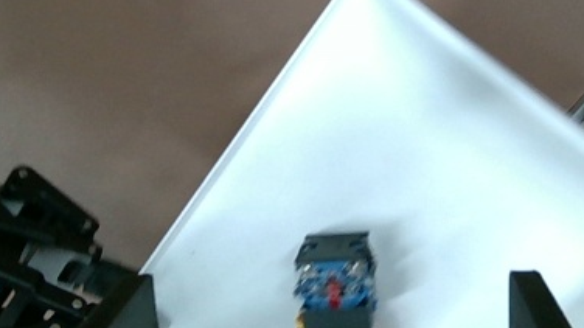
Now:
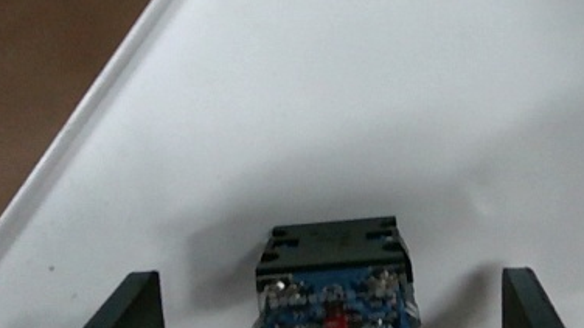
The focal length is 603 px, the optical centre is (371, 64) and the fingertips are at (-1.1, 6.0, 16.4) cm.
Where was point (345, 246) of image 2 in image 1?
[338, 249]
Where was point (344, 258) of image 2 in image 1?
[337, 256]
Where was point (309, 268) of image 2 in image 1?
[321, 259]
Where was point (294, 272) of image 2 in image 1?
[313, 261]
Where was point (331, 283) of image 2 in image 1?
[331, 267]
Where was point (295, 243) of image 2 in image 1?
[315, 246]
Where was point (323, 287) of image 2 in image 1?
[327, 269]
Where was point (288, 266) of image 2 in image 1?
[310, 258]
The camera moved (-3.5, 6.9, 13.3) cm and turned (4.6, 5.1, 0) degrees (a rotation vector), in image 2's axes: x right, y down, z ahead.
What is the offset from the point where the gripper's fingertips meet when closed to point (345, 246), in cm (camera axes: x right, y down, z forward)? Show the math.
Match in image 1: (338, 249)
Lens distortion: small
Without the rotation = (338, 249) rotated by (-4.6, -5.1, 0) degrees = (282, 305)
Shift in x = 282 - 345 = -63 px
Pixels from centre = 282 - 371 = -89 px
Depth = (focal length × move right - pixels from centre × move ahead) / shift = (603 × (-3.5) - (-89) × 13.3) / (-63) = (-2110.5 - (-1183.7)) / (-63) = -926.8 / (-63) = 14.7 cm
Right of the camera = (x - centre x) × depth / focal length = (345 - 371) × 14.7 / 603 = -0.6 cm
Down from the camera = (y - centre y) × depth / focal length = (246 - 64) × 14.7 / 603 = 4.4 cm
Offset = (right, down, depth) - fingertips = (-0.6, 4.4, 14.7) - (-1.1, 6.0, 16.4) = (0.5, -1.6, -1.7) cm
Between the fingers? maybe
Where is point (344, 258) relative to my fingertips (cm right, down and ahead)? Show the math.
Match in image 1: (337, 256)
Lens distortion: small
Without the rotation = (337, 256) rotated by (-4.6, -5.1, 0) degrees = (281, 313)
Shift in x = 281 - 344 = -63 px
Pixels from centre = 281 - 371 = -90 px
Depth = (focal length × move right - pixels from centre × move ahead) / shift = (603 × (-3.5) - (-90) × 13.3) / (-63) = (-2110.5 - (-1197)) / (-63) = -913.5 / (-63) = 14.5 cm
Right of the camera = (x - centre x) × depth / focal length = (344 - 371) × 14.5 / 603 = -0.6 cm
Down from the camera = (y - centre y) × depth / focal length = (258 - 64) × 14.5 / 603 = 4.7 cm
Offset = (right, down, depth) - fingertips = (-0.6, 4.7, 14.5) - (-1.1, 6.0, 16.4) = (0.5, -1.3, -1.9) cm
Between the fingers? maybe
